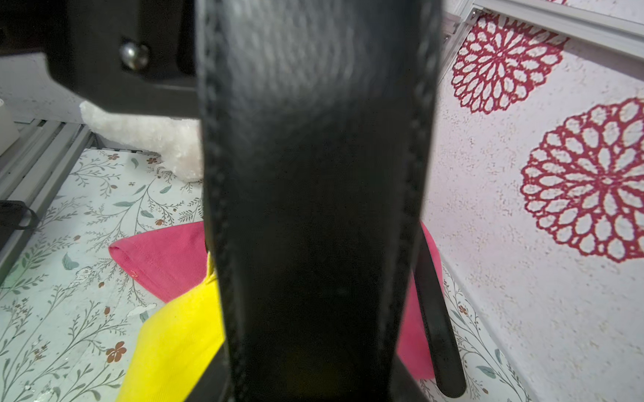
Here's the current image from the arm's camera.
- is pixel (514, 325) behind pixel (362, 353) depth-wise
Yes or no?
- yes
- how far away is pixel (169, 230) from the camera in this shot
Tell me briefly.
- 37cm or so.
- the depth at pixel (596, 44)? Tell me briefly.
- 37cm or so.
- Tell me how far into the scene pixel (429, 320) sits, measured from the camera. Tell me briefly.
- 36cm, roughly.
